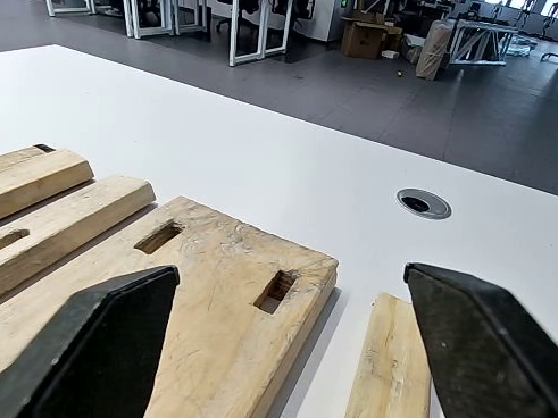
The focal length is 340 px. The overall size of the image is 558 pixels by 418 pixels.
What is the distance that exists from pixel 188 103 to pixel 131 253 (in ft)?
1.153

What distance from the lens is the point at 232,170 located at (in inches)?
14.73

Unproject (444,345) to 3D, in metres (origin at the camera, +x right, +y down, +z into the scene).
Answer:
(0.038, 0.031, 0.073)

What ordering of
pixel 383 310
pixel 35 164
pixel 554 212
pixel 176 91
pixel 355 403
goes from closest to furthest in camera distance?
pixel 355 403 → pixel 383 310 → pixel 35 164 → pixel 554 212 → pixel 176 91

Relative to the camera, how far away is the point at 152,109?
0.484 meters

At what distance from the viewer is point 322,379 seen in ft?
0.600

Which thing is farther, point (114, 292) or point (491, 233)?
point (491, 233)

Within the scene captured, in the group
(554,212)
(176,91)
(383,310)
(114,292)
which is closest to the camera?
(114,292)

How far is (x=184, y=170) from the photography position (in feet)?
1.187

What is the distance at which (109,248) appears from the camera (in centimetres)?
21.7

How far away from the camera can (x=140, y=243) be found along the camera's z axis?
22.5cm

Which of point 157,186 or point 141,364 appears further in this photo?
point 157,186

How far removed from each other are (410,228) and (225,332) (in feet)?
0.718

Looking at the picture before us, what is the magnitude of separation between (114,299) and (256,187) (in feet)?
0.932

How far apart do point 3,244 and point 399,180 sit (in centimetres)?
36.6

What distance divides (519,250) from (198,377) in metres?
0.314

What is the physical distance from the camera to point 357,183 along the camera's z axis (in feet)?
1.267

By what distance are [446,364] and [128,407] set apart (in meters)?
0.070

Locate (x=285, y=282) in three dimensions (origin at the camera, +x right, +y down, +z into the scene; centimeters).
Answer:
(0.4, 4.7, 21.4)

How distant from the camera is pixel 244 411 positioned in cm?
13.9

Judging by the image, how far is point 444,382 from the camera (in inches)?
2.87

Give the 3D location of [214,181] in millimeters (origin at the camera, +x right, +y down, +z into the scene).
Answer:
(-64, -27, 352)

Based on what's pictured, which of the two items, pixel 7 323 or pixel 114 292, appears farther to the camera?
pixel 7 323
